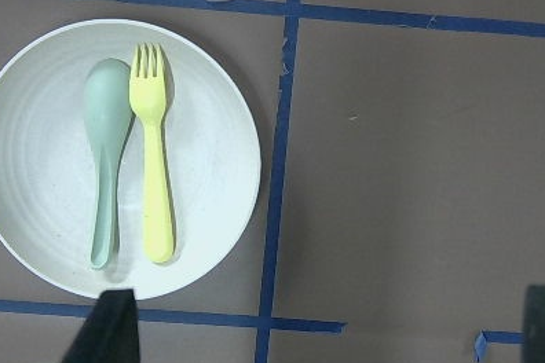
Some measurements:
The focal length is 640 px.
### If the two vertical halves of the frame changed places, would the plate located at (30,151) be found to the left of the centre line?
No

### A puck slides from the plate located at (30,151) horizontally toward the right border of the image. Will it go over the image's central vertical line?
Yes

